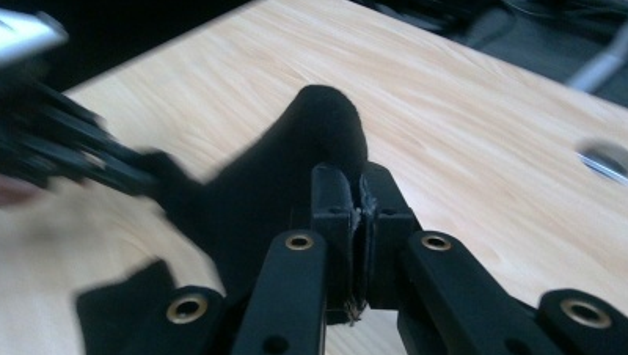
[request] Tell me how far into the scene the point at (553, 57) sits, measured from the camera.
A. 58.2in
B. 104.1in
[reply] A
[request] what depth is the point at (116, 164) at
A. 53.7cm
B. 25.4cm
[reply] B
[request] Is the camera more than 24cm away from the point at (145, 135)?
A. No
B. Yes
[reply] B
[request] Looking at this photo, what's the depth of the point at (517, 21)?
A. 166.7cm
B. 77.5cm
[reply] A
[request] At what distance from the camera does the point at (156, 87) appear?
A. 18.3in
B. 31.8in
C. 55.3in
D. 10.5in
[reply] A
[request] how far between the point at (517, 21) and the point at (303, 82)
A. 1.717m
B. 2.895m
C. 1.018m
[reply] A
